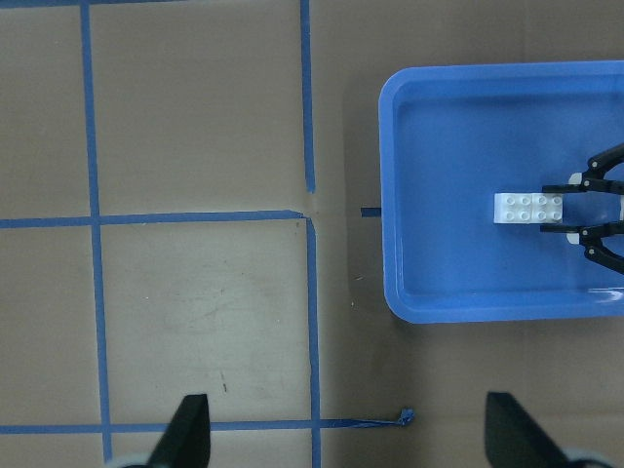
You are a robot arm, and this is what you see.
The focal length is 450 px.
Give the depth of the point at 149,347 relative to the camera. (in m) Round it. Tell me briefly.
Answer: Estimated at 0.51 metres.
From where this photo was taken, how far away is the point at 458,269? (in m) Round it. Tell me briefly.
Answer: About 0.50 metres.
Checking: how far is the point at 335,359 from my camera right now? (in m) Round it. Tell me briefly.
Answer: The depth is 0.51 metres.
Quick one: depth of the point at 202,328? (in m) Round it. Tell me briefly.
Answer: Looks like 0.51 metres.
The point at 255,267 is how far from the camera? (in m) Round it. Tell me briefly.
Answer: About 0.51 metres.
